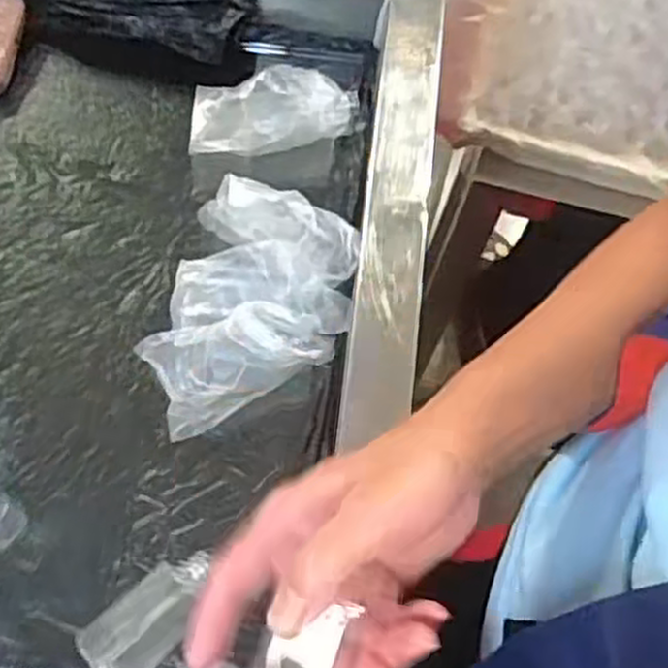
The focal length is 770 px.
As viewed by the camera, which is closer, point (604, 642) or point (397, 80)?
point (604, 642)

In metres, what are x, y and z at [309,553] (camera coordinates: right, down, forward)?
(-0.009, 0.081, 0.282)

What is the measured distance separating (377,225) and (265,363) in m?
0.11

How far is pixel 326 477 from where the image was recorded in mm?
299

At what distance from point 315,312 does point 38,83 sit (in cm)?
27.7

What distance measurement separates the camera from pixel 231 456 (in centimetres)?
44.5

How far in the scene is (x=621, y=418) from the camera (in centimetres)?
39.7

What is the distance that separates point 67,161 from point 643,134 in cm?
65.5

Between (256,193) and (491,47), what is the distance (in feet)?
1.03

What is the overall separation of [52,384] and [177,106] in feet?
0.72

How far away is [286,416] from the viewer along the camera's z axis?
17.81 inches

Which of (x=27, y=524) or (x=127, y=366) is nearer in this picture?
(x=27, y=524)

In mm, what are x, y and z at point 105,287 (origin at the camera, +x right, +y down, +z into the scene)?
(-148, -30, 489)

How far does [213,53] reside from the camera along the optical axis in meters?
0.55

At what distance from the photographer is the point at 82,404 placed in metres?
0.45

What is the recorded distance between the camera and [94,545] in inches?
16.43

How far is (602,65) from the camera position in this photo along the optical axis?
88.4 cm

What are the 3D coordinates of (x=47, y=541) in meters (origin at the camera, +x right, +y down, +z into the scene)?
(-0.161, 0.116, 0.414)

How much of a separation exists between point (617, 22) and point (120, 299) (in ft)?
2.19

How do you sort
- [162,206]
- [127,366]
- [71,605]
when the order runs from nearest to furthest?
[71,605]
[127,366]
[162,206]

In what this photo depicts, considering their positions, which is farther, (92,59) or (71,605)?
(92,59)

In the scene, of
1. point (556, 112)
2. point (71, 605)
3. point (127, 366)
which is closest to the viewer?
point (71, 605)

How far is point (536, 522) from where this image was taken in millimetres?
441
